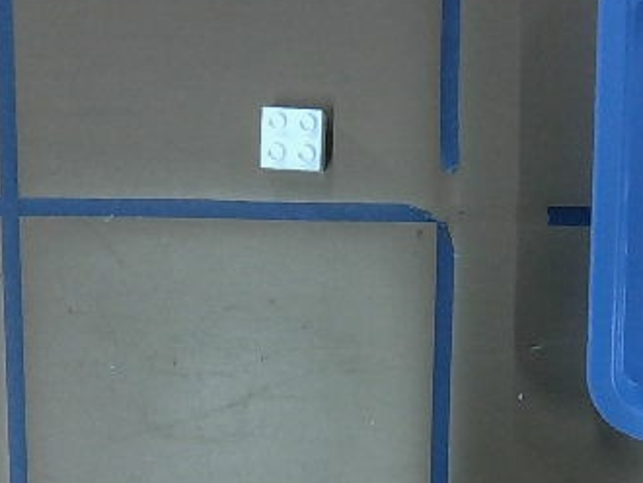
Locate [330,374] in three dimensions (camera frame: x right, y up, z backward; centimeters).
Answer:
(0.5, -7.5, -51.0)

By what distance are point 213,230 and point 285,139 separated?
68 millimetres

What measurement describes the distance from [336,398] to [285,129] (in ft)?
0.496

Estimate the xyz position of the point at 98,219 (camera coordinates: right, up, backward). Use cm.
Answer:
(-12.2, 1.2, -52.1)

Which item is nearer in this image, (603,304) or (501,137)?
(603,304)

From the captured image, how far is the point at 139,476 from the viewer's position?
523 millimetres

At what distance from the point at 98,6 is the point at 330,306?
0.668ft

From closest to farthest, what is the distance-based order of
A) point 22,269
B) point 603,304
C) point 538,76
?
point 603,304 < point 538,76 < point 22,269

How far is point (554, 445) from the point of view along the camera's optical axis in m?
0.497

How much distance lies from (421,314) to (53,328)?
8.13 inches

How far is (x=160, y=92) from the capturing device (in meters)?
0.515

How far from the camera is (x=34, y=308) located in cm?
52.6

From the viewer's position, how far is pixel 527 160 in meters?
0.494

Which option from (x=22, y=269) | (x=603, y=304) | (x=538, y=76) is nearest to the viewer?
(x=603, y=304)

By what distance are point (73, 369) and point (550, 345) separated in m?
0.269

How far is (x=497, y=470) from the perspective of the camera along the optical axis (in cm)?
50.1

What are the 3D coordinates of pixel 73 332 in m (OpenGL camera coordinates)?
(-0.138, -0.052, -0.524)

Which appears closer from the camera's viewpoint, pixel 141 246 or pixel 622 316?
pixel 622 316

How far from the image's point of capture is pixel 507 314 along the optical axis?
498mm

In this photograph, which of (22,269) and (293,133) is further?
(22,269)

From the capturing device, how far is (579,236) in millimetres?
492

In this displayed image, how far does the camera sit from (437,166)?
0.500 m

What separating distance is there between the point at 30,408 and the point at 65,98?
0.571 ft
